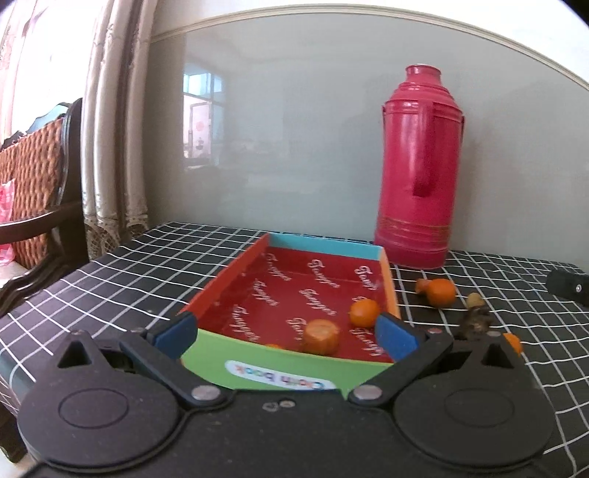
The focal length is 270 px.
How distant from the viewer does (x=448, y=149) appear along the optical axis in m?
0.373

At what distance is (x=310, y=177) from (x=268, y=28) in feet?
1.275

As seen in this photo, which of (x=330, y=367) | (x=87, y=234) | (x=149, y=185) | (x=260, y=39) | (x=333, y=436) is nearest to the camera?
(x=333, y=436)

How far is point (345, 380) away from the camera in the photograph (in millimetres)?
163

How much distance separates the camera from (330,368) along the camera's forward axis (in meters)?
0.162

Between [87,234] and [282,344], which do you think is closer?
[282,344]

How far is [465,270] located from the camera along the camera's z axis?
43.0cm

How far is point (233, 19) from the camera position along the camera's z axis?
1.634ft

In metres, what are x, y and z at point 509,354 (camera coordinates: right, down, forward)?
(0.076, 0.036, 0.066)

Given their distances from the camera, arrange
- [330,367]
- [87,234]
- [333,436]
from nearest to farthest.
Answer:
[333,436]
[330,367]
[87,234]

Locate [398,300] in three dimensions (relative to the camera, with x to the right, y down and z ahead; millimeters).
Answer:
(148, 69, 344)

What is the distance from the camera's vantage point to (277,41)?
503 mm

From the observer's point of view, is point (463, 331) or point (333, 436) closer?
point (333, 436)

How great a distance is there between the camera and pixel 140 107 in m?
0.547

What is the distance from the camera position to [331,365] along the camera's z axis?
0.161m

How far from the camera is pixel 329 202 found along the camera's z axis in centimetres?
59.4

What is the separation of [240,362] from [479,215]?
60.0 cm

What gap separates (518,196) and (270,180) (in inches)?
23.91

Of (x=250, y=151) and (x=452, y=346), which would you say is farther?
(x=250, y=151)

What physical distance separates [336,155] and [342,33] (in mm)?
297

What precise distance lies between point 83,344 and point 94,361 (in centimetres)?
1.3

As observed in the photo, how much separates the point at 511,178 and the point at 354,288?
0.494 m

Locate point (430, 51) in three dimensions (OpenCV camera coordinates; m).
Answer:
(0.317, -0.441, 0.430)
